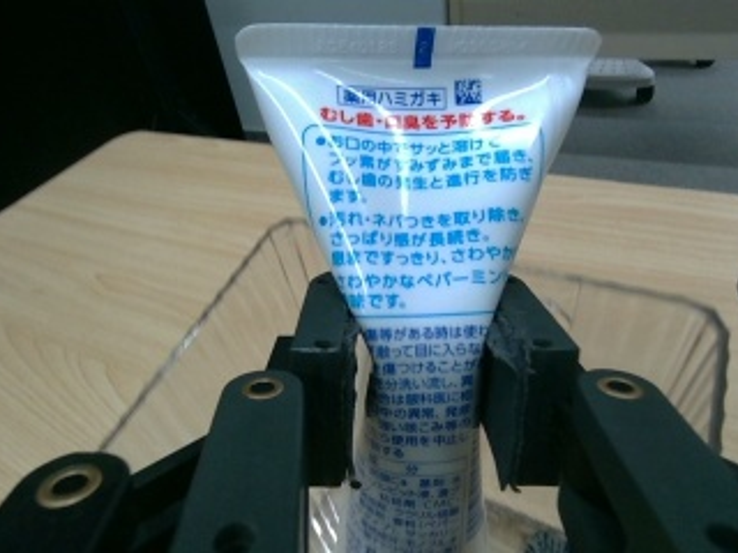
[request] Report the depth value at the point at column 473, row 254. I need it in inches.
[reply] 3.4 inches.
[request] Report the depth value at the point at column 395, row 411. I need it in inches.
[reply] 3.5 inches.
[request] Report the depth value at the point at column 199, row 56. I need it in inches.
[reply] 49.3 inches.
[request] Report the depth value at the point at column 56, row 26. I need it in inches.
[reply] 43.8 inches.
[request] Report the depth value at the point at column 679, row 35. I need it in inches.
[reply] 40.6 inches.
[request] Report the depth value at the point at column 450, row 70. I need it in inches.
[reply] 3.5 inches.
